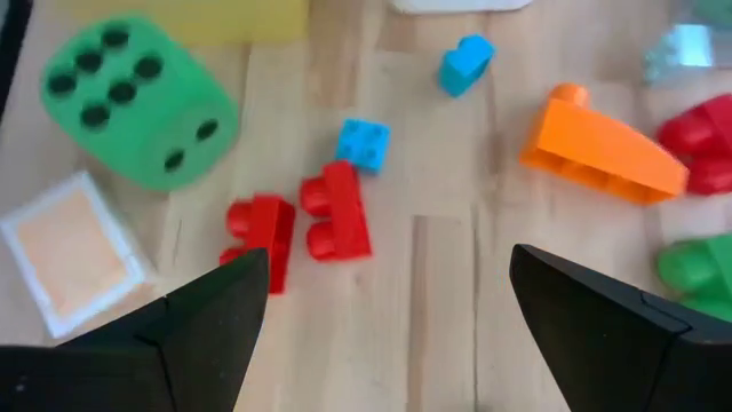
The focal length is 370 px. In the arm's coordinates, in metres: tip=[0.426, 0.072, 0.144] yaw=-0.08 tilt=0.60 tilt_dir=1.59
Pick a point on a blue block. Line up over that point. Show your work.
Blue block: at (364, 144)
Going straight down, the gripper lands at: (394, 283)
Gap right in the picture ~ -0.019 m
Gap up in the picture ~ 0.092 m
Picture right, in the arm's axes = (cos(yaw), sin(yaw)) = (cos(-0.08), sin(-0.08)) = (0.997, -0.080)
Picture up, in the arm's axes = (-sin(yaw), cos(yaw)) = (0.080, 0.997)
Move = gap right * picture right + gap up * picture up = -0.019 * (0.997, -0.080) + 0.092 * (0.080, 0.997) = (-0.012, 0.093) m
New position = tip + move = (0.426, 0.072) + (-0.012, 0.093) = (0.414, 0.165) m
Length of the move = sqrt((-0.012)**2 + 0.093**2) = 0.094 m
Lined up before moving (within 0.02 m)? 0.094 >= 0.02, so no
